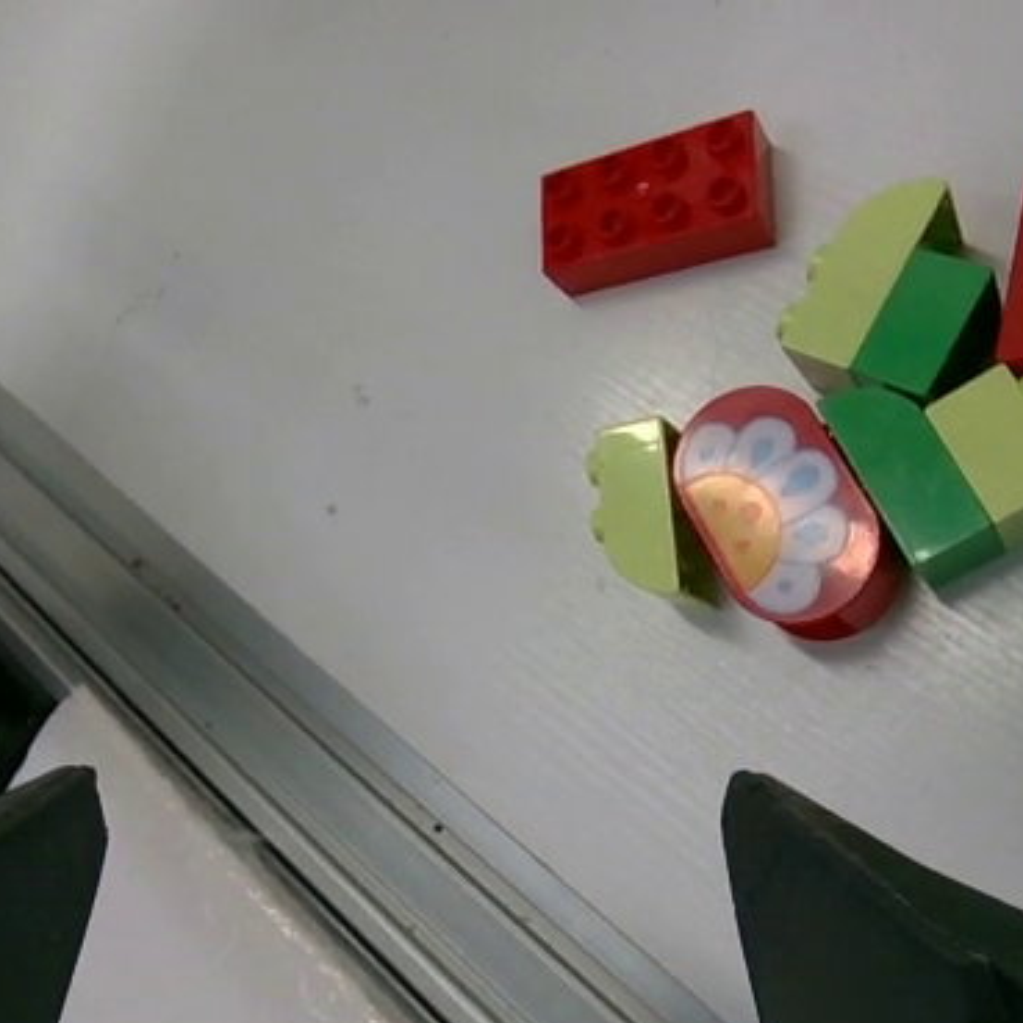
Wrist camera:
(1) Check whether the width of the red lego at x=683, y=200 is under 7 centimeters.
(1) No (2) Yes
Solution: 2
(2) What's the end-to-end length of the red lego at x=683, y=200?
(1) 6.3 centimeters (2) 3.1 centimeters (3) 1.5 centimeters
Solution: 1
(3) What's the distance between the red lego at x=683, y=200 and the yellow-green lego at x=855, y=270?
(1) 2.7 centimeters (2) 4.0 centimeters (3) 5.8 centimeters (4) 8.4 centimeters
Solution: 3
